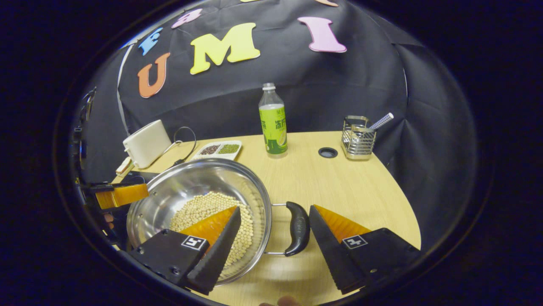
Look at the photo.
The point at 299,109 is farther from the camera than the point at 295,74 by 97 millimeters.
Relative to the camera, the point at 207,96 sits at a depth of 541 millimeters.
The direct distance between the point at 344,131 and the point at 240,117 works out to 452 millimeters.
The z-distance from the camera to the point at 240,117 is 604 millimeters.
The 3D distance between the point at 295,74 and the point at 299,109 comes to 185 millimeters.
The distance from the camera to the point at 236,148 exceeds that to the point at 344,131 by 75 millimeters.
